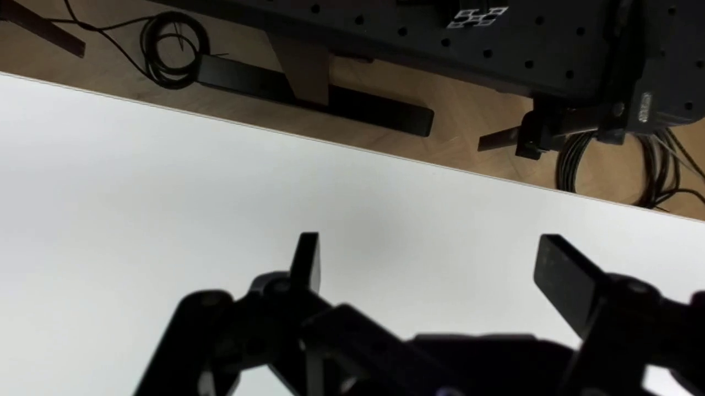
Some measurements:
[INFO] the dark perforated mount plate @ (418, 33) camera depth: 27.1 cm
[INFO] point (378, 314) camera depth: 33.3 cm
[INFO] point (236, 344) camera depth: 10.9 cm
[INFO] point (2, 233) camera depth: 31.0 cm
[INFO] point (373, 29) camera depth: 27.0 cm
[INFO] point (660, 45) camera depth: 27.7 cm
